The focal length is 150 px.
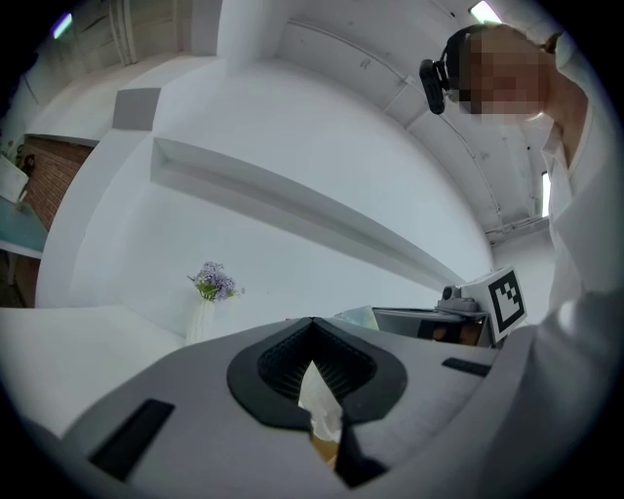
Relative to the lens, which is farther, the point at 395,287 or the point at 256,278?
the point at 395,287

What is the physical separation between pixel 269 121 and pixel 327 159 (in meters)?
0.352

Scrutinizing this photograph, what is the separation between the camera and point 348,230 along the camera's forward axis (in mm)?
782

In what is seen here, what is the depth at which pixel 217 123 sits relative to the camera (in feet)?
1.578

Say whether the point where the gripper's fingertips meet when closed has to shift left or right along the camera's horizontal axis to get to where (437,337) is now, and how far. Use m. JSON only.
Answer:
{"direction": "right", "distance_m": 0.116}

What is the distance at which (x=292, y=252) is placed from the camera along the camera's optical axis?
0.647 metres

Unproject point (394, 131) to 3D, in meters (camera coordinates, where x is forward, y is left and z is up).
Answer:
(1.108, -0.819, 1.160)

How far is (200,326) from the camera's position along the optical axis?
349 mm

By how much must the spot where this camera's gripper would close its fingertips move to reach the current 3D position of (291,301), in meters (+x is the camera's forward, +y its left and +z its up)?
(0.492, 0.094, -0.173)

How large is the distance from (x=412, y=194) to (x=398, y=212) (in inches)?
12.56

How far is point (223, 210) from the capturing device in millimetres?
576

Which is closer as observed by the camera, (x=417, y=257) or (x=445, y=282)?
(x=417, y=257)

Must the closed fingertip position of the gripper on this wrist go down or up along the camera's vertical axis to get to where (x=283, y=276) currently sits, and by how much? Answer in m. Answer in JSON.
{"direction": "down", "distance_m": 0.065}

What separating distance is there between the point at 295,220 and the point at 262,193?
205mm

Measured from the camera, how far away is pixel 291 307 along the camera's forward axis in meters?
0.597

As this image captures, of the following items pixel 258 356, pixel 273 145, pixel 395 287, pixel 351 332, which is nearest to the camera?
pixel 258 356

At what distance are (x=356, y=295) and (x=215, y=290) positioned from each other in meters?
0.624

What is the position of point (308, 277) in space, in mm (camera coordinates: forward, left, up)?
(651, 12, -129)

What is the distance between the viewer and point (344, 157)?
69.5cm

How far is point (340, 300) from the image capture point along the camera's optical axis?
2.240ft

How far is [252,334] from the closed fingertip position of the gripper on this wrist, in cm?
5.4

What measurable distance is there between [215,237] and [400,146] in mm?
1551

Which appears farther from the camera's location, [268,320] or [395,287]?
[395,287]

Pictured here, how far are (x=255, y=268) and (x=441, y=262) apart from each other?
1.190 meters

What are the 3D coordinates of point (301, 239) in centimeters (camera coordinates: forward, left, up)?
(67.6, 4.4, 4.3)

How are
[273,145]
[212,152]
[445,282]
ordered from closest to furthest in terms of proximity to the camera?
[212,152] < [273,145] < [445,282]

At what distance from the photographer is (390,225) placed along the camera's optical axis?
27.38 inches
